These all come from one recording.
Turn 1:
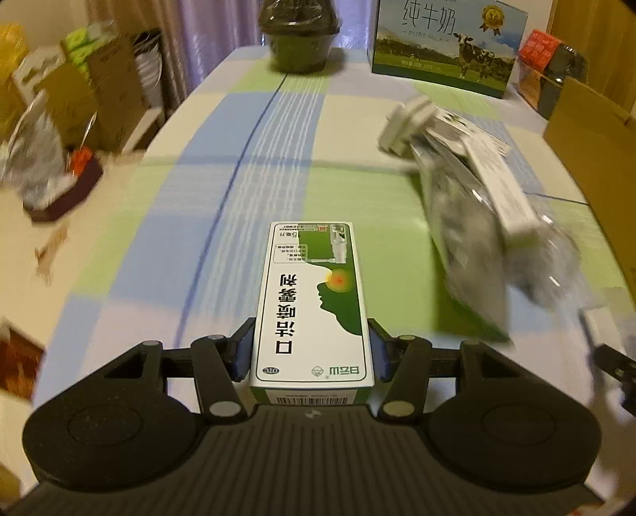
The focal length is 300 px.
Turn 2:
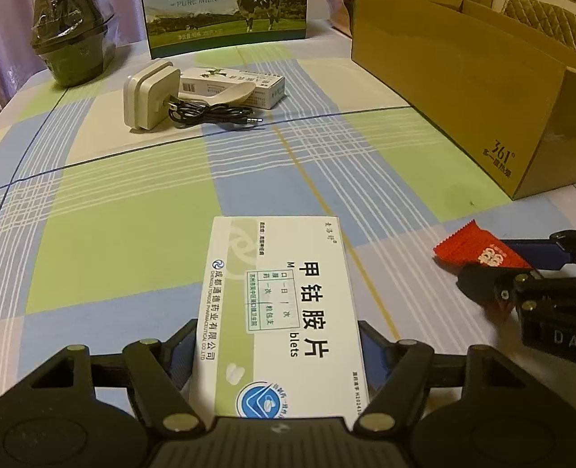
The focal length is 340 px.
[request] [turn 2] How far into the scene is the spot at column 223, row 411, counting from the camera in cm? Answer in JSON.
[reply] {"result_cm": 11}
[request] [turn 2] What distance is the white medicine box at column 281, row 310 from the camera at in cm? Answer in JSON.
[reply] {"result_cm": 14}
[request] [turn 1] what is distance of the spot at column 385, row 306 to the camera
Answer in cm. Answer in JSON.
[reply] {"result_cm": 19}
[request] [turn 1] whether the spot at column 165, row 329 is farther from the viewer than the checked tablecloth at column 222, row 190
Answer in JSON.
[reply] {"result": false}
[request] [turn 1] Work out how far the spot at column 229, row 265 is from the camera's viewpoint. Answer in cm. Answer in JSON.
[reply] {"result_cm": 21}
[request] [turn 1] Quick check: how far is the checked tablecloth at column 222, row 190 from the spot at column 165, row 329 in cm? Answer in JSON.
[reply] {"result_cm": 14}
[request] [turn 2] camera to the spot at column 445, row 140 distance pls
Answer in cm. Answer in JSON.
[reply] {"result_cm": 31}
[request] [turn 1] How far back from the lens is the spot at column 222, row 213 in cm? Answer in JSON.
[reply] {"result_cm": 24}
